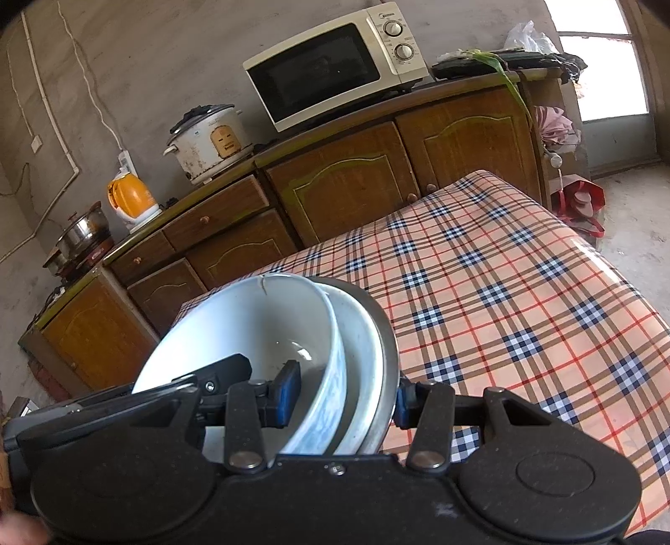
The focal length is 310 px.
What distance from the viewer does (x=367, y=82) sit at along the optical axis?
2.236 ft

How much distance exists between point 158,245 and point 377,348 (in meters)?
1.019

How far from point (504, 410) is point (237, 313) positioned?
0.456ft

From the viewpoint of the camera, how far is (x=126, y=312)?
1060 millimetres

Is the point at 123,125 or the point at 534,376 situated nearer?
the point at 534,376

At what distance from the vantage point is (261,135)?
1139 mm

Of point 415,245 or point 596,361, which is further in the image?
point 415,245

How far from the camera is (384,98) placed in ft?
2.371

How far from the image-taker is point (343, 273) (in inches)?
23.46

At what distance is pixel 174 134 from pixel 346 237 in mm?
717

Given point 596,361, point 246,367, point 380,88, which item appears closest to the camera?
point 246,367

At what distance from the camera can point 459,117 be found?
2.139 feet

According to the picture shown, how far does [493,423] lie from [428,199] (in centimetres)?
69.7

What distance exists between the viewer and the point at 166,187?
127.2 cm

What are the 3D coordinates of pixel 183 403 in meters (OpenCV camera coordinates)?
(-0.043, 0.030, 0.077)

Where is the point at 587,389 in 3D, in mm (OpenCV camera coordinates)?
(252, 95, 228)

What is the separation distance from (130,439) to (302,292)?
3.79 inches

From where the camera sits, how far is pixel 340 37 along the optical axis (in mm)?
608

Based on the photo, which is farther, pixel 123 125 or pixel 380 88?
pixel 123 125

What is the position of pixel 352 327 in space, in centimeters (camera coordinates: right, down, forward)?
(0.6, 1.3, 11.9)

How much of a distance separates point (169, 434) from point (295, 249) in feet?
2.916

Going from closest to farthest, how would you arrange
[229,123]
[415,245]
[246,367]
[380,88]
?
1. [246,367]
2. [415,245]
3. [380,88]
4. [229,123]

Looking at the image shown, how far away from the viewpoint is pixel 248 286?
0.161m
